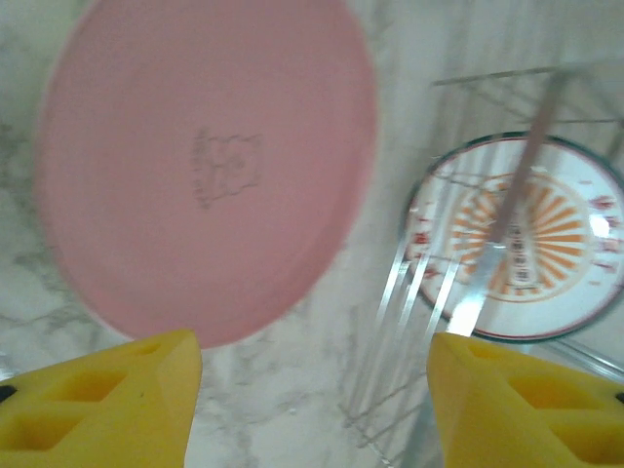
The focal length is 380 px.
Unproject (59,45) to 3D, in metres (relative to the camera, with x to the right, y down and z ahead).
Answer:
(-0.099, -0.073, 0.148)

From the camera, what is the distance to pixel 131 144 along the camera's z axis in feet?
0.591

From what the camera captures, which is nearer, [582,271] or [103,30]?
[103,30]

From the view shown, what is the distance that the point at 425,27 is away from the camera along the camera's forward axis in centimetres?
29.8

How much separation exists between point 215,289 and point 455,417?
0.175 m

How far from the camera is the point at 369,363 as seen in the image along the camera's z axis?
0.453 m

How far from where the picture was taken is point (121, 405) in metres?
0.061

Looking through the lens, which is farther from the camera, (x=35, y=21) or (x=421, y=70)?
(x=421, y=70)

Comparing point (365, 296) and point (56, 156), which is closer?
point (56, 156)

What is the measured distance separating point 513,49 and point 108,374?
490 millimetres

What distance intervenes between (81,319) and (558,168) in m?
0.344

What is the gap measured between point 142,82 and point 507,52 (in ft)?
1.289

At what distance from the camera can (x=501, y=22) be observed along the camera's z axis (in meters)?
0.377

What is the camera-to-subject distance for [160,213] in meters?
0.202

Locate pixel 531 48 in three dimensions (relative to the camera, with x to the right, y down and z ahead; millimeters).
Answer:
(262, -218, 447)

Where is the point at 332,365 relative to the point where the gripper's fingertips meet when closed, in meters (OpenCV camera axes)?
(0.022, 0.108, 0.299)

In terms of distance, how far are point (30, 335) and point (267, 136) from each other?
0.161 m

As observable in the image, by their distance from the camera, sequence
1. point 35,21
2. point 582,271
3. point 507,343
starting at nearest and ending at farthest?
1. point 35,21
2. point 582,271
3. point 507,343

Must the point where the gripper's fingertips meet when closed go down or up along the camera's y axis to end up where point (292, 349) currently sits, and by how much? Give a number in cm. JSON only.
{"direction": "down", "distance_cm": 7.3}

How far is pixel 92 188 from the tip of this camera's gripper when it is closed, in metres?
0.139

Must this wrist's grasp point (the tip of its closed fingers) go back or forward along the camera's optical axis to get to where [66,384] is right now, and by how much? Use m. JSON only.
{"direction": "back", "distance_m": 0.027}

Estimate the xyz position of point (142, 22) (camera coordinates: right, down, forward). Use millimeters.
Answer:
(-73, -91, 165)

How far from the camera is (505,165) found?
12.45 inches

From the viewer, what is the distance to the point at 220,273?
236 millimetres

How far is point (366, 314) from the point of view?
1.327 feet

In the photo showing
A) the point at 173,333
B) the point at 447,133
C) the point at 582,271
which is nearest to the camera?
the point at 173,333

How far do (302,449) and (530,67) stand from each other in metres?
0.526
